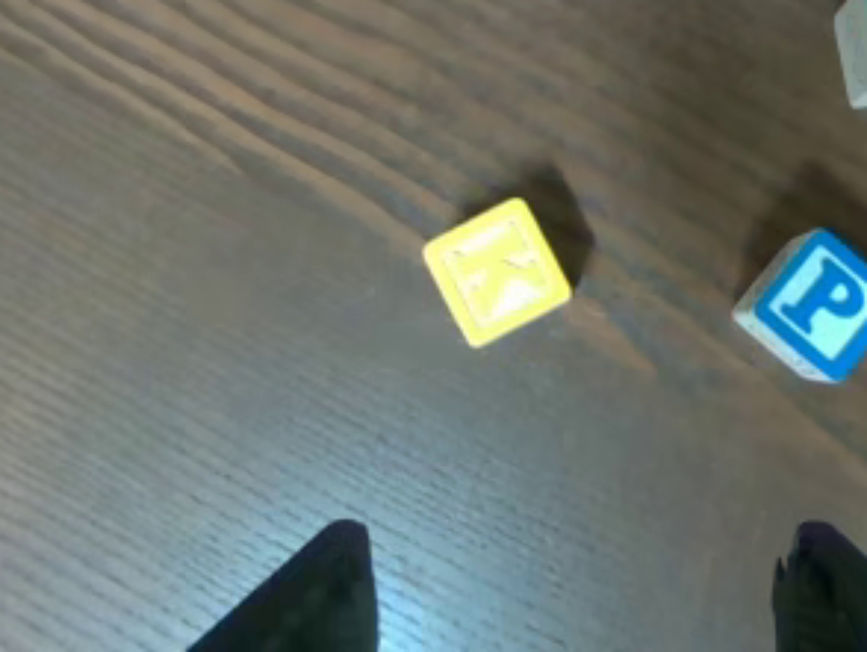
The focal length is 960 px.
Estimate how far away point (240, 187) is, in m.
0.282
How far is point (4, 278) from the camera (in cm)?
27.9
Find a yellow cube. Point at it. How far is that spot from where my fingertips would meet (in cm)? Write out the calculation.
Where the fingertips would meet: pixel (560, 580), depth ≈ 9.5 cm
Yellow cube: pixel (493, 266), depth ≈ 25.1 cm
Ahead = object depth − fingertip depth = 25.1 − 9.5 = 15.6 cm
Right of the fingertips ≈ -1.9 cm
Down from the fingertips ≈ -2.7 cm
Distance = √(ahead² + right² + down²) = √(15.6² + (-1.9)² + (-2.7)²) = 15.9 cm
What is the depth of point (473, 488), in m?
0.274
